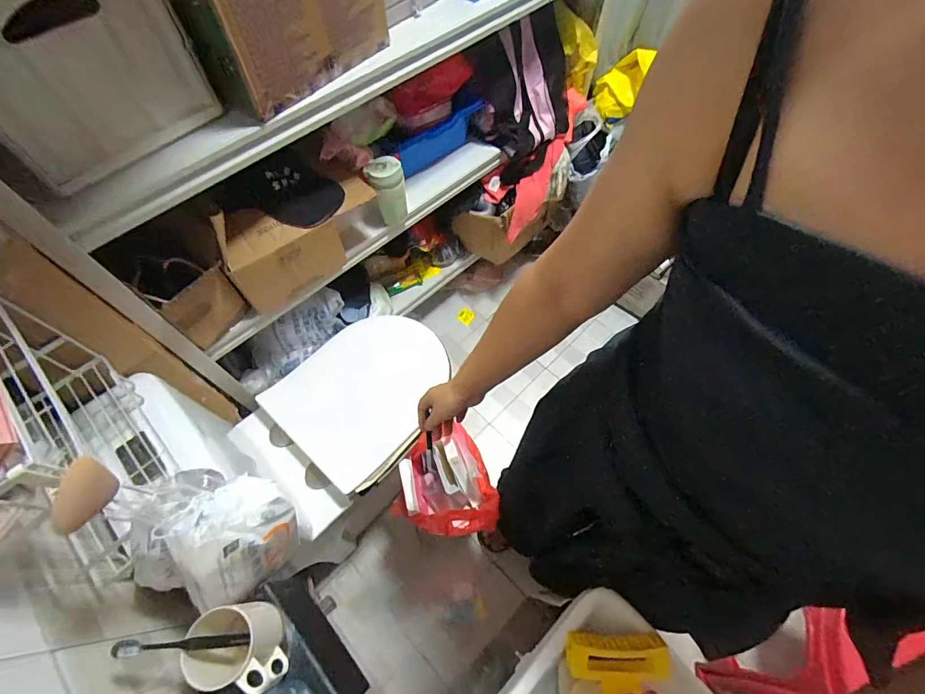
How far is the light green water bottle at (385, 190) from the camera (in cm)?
103.6
